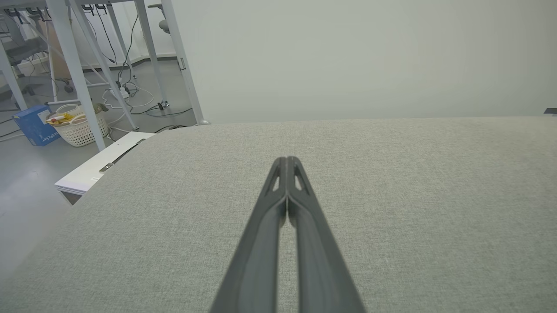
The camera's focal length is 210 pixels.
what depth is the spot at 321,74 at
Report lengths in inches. around 24.8 in
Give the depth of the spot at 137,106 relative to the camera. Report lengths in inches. around 63.9 in
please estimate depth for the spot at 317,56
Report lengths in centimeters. around 60.0 cm
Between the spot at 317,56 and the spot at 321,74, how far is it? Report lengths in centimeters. around 5.5 cm
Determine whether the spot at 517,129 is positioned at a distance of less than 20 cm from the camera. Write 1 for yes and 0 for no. 0
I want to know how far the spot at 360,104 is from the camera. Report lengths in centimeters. around 67.5 cm
